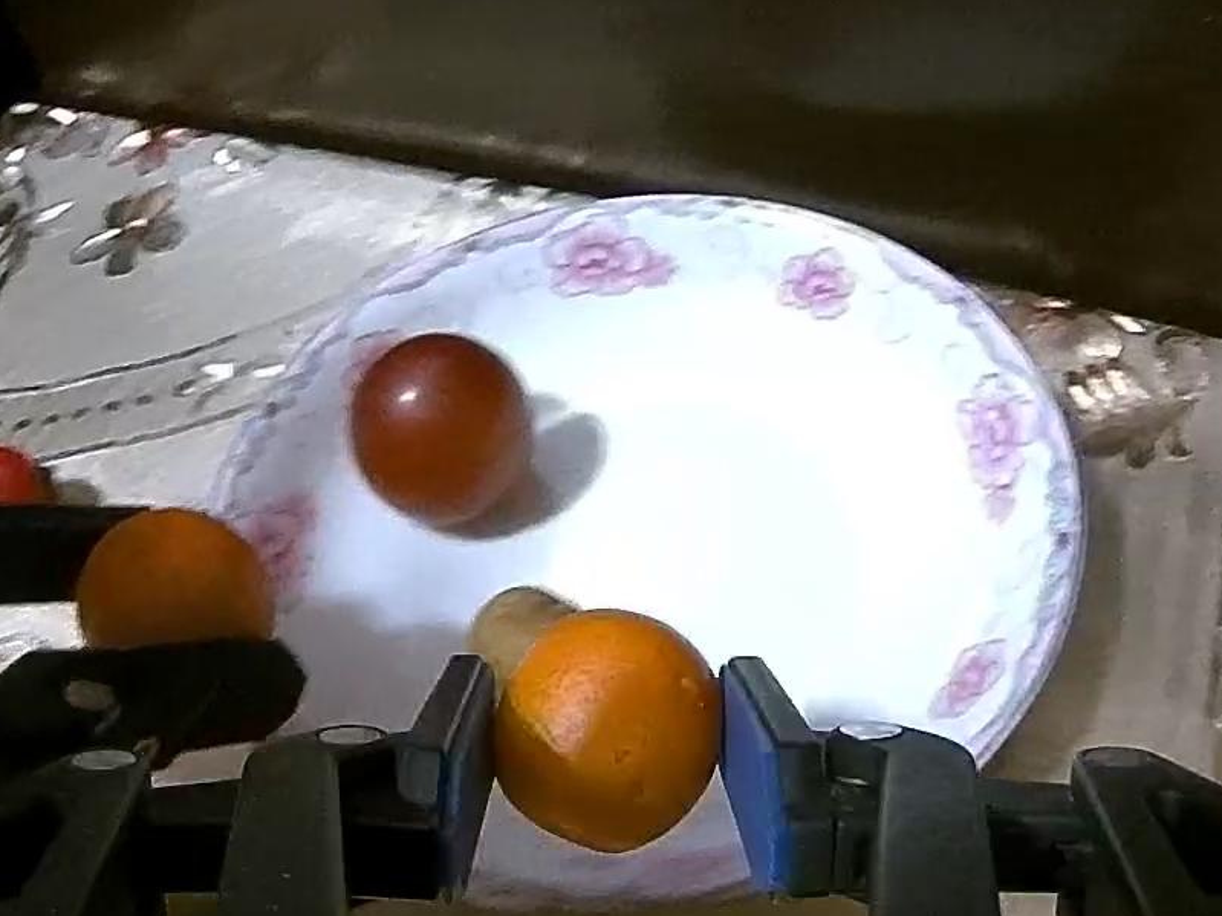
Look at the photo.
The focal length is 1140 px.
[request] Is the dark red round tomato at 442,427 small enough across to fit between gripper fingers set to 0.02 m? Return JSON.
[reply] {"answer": false}
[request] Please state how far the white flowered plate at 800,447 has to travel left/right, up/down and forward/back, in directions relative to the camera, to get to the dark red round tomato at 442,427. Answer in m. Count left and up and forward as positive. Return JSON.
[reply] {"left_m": 0.078, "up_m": 0.005, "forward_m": -0.022}
